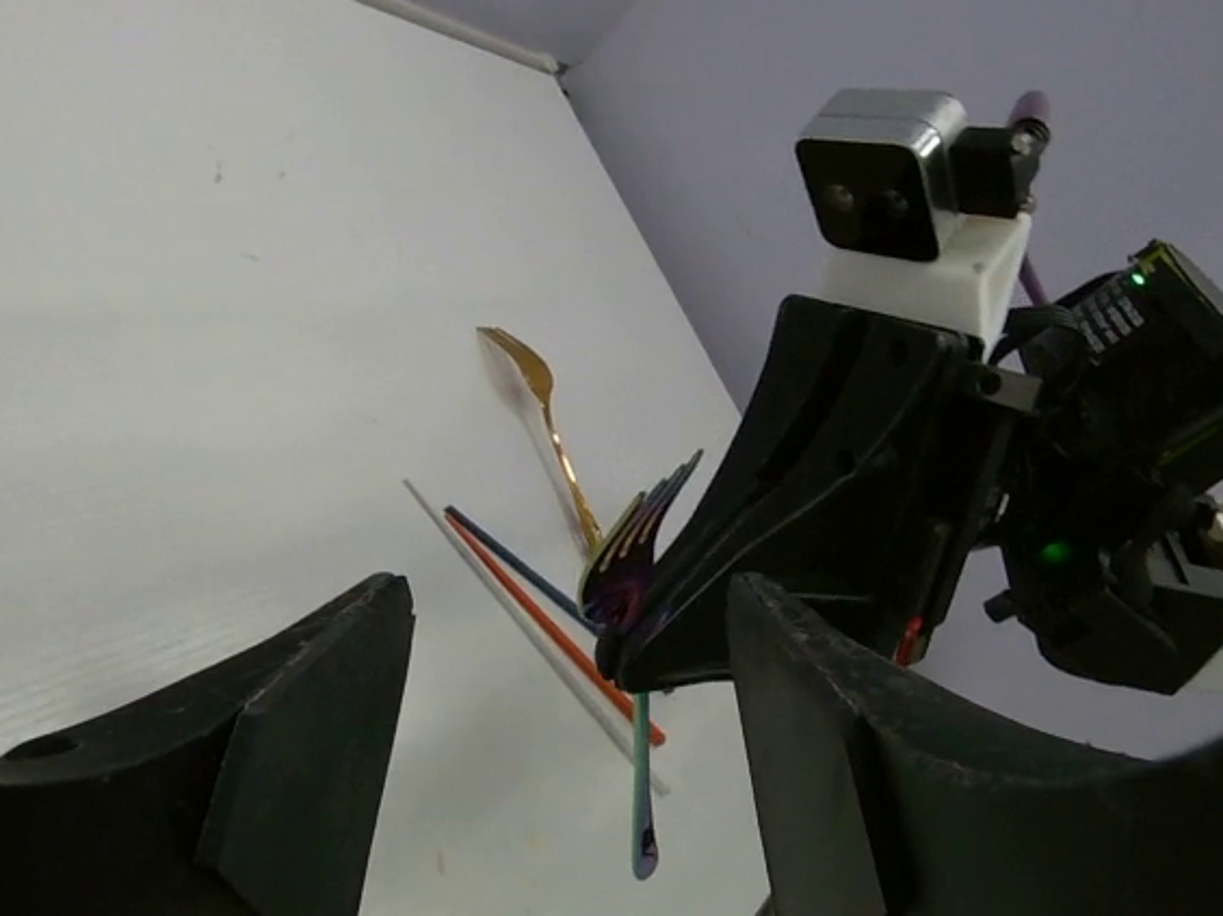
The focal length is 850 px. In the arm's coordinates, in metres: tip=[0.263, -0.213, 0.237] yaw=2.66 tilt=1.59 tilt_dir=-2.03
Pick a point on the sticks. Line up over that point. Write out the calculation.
Sticks: pixel (524, 605)
Where the gripper would land: (104, 877)
Offset right in the picture: about 0.164 m
Offset up in the picture: about 0.177 m
Picture right, in the arm's axes = (cos(yaw), sin(yaw)) = (cos(2.66), sin(2.66)) = (-0.886, 0.463)
Picture up, in the arm's axes = (-sin(yaw), cos(yaw)) = (-0.463, -0.886)
Move = offset right * picture right + offset up * picture up = 0.164 * (-0.886, 0.463) + 0.177 * (-0.463, -0.886) = (-0.227, -0.081) m
Goal = tip + move = (0.263, -0.213) + (-0.227, -0.081) = (0.036, -0.294) m
Length of the move = sqrt((-0.227)^2 + (-0.081)^2) = 0.241 m
Lined up before moving (within 0.02 m)? 0.241 >= 0.02, so no
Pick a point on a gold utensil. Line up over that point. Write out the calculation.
Gold utensil: pixel (544, 419)
Where the gripper would land: (104, 877)
Offset right in the picture: about 0.159 m
Offset up in the picture: about 0.310 m
Picture right, in the arm's axes = (cos(yaw), sin(yaw)) = (cos(2.66), sin(2.66)) = (-0.886, 0.463)
Picture up, in the arm's axes = (-sin(yaw), cos(yaw)) = (-0.463, -0.886)
Move = offset right * picture right + offset up * picture up = 0.159 * (-0.886, 0.463) + 0.310 * (-0.463, -0.886) = (-0.284, -0.201) m
Goal = tip + move = (0.263, -0.213) + (-0.284, -0.201) = (-0.021, -0.414) m
Length of the move = sqrt((-0.284)^2 + (-0.201)^2) = 0.348 m
Lined up before moving (within 0.02 m)? 0.348 >= 0.02, so no
